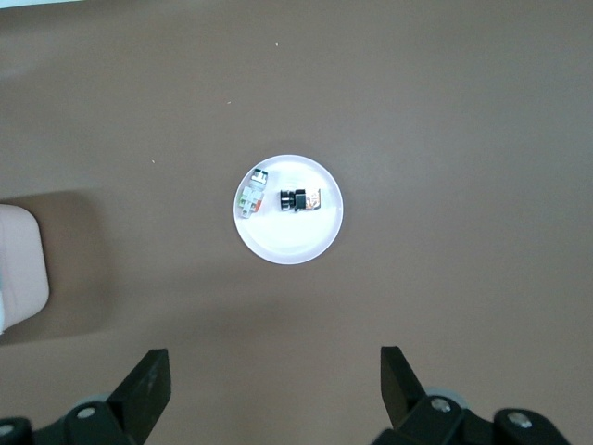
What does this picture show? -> A white plate holding two small parts sits on a plain brownish-grey surface, with a white object at the left edge and black gripper fingers at the bottom.
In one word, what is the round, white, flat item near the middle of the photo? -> Plate
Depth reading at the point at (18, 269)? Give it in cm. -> 55.2
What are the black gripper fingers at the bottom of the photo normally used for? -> They are used for grasping and holding objects.
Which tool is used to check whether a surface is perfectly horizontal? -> A spirit level is used to check that.
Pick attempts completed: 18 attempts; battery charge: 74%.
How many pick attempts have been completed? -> 18 pick attempts have been completed.
